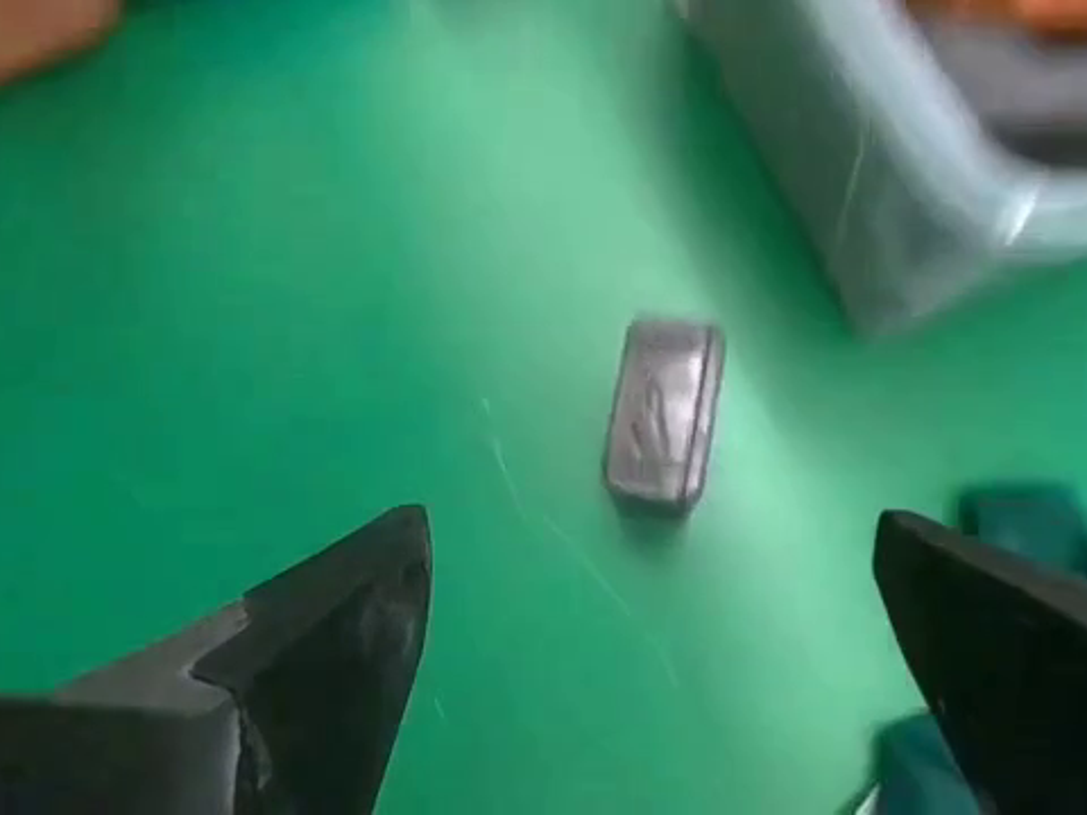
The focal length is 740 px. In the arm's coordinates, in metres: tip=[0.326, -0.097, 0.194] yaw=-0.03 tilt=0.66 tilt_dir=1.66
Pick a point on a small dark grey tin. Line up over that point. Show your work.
Small dark grey tin: pixel (664, 408)
Where the gripper would land: (658, 598)
Gap right in the image: about 0.002 m
Gap up in the image: about 0.052 m
Image right, in the arm's axes = (cos(yaw), sin(yaw)) = (cos(-0.03), sin(-0.03)) = (1.000, -0.030)
Image up, in the arm's axes = (-sin(yaw), cos(yaw)) = (0.030, 1.000)
Move = gap right * image right + gap up * image up = 0.002 * (1.000, -0.030) + 0.052 * (0.030, 1.000) = (0.004, 0.052) m
Target = tip + move = (0.326, -0.097) + (0.004, 0.052) = (0.330, -0.045) m
Distance to move = sqrt(0.004^2 + 0.052^2) = 0.052 m
Lined up already (within 0.02 m)? 0.052 >= 0.02, so no
